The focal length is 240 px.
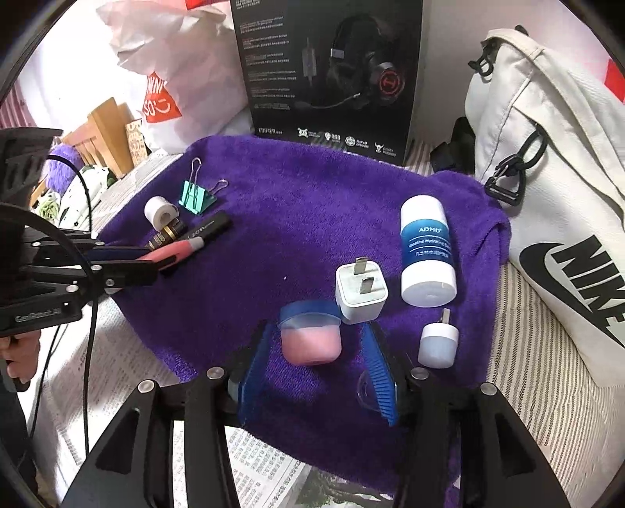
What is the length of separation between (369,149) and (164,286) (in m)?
0.252

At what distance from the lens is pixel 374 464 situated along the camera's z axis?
0.098 meters

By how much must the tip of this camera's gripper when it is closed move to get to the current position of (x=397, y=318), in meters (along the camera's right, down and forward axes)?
(0.050, -0.003, 0.018)

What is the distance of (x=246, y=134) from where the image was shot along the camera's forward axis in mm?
302

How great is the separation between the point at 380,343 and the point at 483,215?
0.132 m

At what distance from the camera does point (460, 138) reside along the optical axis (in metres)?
0.227

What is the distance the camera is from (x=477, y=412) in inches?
2.09

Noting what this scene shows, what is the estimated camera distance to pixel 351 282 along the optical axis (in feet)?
0.435

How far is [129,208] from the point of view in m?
0.191

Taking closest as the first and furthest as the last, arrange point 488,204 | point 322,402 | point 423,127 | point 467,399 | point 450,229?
point 467,399 → point 322,402 → point 488,204 → point 450,229 → point 423,127

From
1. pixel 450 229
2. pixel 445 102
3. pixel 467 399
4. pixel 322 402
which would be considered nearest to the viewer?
pixel 467 399

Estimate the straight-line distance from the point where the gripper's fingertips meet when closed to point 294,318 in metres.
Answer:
0.017

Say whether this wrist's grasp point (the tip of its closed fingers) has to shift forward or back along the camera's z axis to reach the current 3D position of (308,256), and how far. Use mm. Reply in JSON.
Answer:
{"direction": "forward", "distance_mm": 49}

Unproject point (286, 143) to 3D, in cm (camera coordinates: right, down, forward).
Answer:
(-3.2, -12.3, 21.7)

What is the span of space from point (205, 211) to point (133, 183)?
221 millimetres

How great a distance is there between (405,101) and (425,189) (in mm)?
99

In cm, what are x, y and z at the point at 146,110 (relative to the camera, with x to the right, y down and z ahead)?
(-24.3, -22.0, 21.9)

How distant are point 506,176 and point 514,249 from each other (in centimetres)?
6.3

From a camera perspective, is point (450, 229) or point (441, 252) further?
point (450, 229)

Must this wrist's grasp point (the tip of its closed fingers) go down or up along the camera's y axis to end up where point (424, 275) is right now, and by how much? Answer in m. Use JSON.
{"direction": "up", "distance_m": 0.032}

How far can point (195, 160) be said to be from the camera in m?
0.242

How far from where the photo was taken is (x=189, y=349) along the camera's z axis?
14.0cm

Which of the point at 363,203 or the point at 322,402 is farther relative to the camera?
the point at 363,203

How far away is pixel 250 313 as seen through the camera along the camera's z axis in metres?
0.155

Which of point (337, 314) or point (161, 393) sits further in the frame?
point (337, 314)

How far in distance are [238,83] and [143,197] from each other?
188mm

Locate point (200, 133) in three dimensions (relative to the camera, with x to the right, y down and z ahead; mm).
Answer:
(-165, -185, 268)
